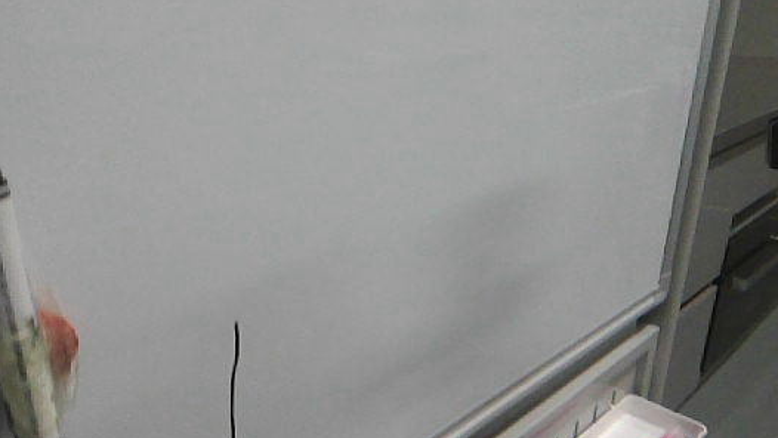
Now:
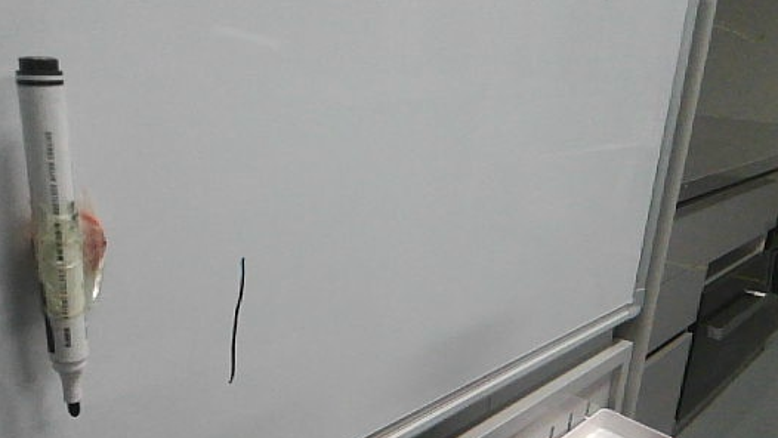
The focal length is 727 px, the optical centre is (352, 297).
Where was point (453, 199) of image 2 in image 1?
[462, 217]
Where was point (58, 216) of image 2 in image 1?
[16, 335]
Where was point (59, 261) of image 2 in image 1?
[23, 379]
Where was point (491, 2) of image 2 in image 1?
[497, 0]
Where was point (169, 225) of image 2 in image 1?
[148, 307]
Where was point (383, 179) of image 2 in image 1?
[385, 212]
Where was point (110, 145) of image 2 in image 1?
[72, 236]
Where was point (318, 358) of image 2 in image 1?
[324, 408]
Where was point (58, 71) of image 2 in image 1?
[1, 181]
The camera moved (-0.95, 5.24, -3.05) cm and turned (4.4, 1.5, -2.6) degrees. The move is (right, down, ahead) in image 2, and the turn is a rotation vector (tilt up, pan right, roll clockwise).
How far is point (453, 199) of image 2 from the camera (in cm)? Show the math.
Match in image 1: (462, 217)
Lens distortion: small
Corrected for the turn = (462, 217) rotated by (-4.4, -1.5, 2.6) degrees = (444, 278)
Parallax in y = 278 - 199 = 79 px
Pixels from centre = 278 - 297 = -19 px
Depth = (focal length * move down - pixels from centre * move ahead) / parallax = (727 * 5.24 - (-19) * (-3.05)) / 79 = (3809.48 - 57.95) / 79 = 3751.53 / 79 = 47.5 cm
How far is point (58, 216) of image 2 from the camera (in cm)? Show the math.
Match in image 1: (16, 335)
Lens distortion: small
Corrected for the turn = (16, 335) rotated by (-4.4, -1.5, 2.6) degrees = (-12, 376)
Parallax in y = 376 - 216 = 160 px
Pixels from centre = 376 - 297 = 79 px
Depth = (focal length * move down - pixels from centre * move ahead) / parallax = (727 * 5.24 - 79 * (-3.05)) / 160 = (3809.48 - (-240.95)) / 160 = 4050.43 / 160 = 25.3 cm
